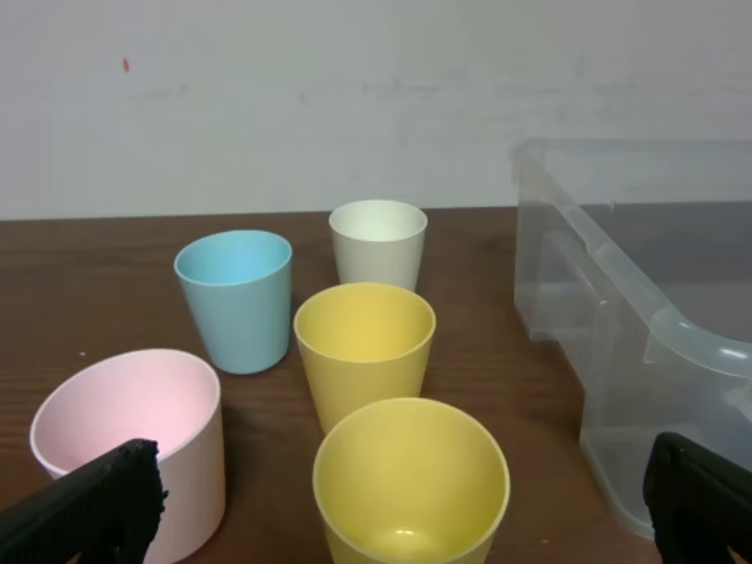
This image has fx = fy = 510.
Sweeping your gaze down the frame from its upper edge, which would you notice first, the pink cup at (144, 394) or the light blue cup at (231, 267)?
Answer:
The light blue cup
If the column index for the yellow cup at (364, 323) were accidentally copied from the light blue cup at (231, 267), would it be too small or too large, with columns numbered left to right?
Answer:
Too small
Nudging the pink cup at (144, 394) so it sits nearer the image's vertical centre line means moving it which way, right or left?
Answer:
Right
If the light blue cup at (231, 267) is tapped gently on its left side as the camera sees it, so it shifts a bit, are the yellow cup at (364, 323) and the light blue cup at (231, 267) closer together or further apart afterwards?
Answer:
Closer together
